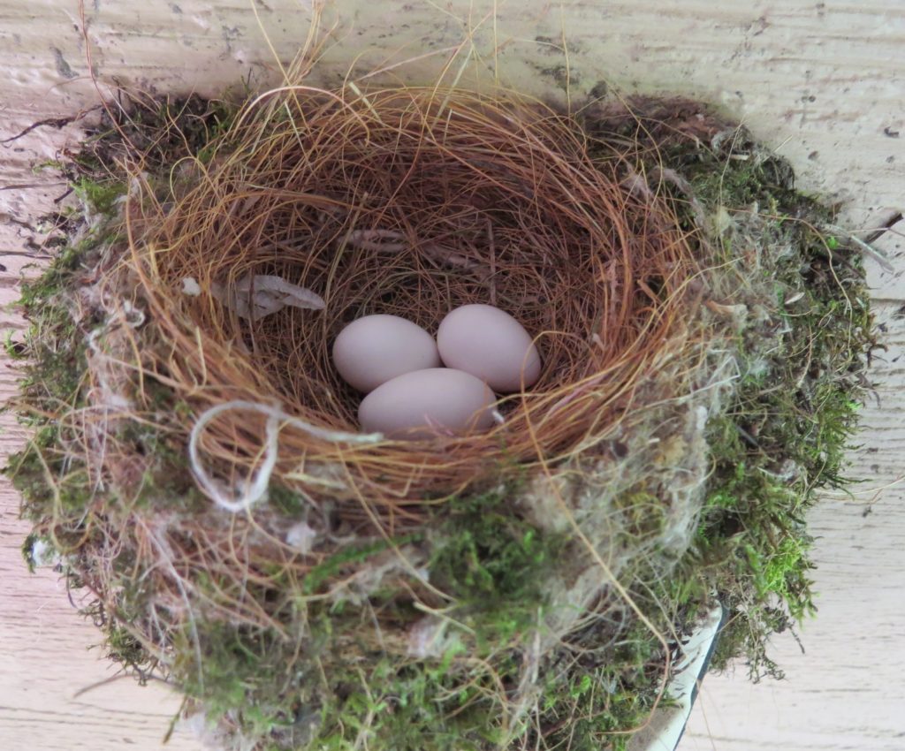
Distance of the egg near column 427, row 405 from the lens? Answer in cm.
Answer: I'd say 14.6 cm.
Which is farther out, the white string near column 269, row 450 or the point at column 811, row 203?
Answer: Probably the point at column 811, row 203.
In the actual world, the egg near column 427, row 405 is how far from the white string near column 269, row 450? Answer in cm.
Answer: Roughly 3.4 cm.
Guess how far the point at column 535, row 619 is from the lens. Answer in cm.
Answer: Close to 11.6 cm.
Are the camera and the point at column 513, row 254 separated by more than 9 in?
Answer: No
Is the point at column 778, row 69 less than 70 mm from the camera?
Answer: No
